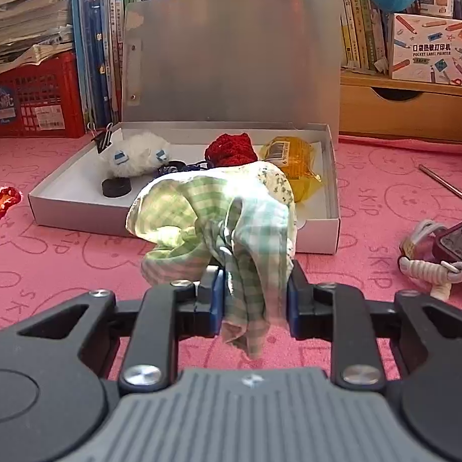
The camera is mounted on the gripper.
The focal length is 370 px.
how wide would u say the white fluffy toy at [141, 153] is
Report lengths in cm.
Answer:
4.7 cm
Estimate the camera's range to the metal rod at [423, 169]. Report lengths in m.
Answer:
0.432 m
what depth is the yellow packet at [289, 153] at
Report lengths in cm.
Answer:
36.1 cm
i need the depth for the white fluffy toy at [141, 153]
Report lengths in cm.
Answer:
39.4 cm
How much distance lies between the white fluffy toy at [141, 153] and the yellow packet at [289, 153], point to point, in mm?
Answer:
160 mm
